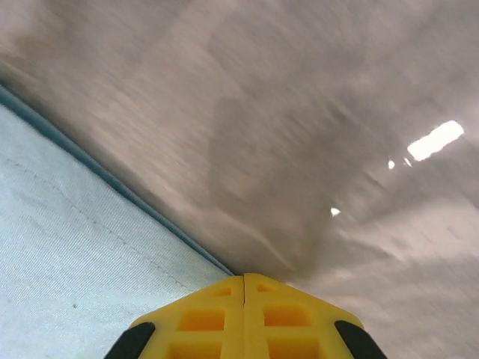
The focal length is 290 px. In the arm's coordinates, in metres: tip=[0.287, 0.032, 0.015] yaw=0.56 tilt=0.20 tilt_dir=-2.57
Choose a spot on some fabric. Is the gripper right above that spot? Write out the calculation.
Fabric: pixel (88, 263)
Where the gripper would land: (246, 280)
Gap right in the image ≈ -0.057 m
Gap up in the image ≈ 0.001 m
Image right, in the arm's axes = (cos(yaw), sin(yaw)) = (cos(0.56), sin(0.56)) = (0.847, 0.531)
Image up, in the arm's axes = (-sin(yaw), cos(yaw)) = (-0.531, 0.847)
Move = gap right × image right + gap up × image up = -0.057 × (0.847, 0.531) + 0.001 × (-0.531, 0.847) = (-0.049, -0.029) m
Target = tip + move = (0.287, 0.032) + (-0.049, -0.029) = (0.238, 0.003) m
Distance to move = √((-0.049)² + (-0.029)²) = 0.057 m
Lined up (within 0.02 m)? 0.057 ≥ 0.02, so no
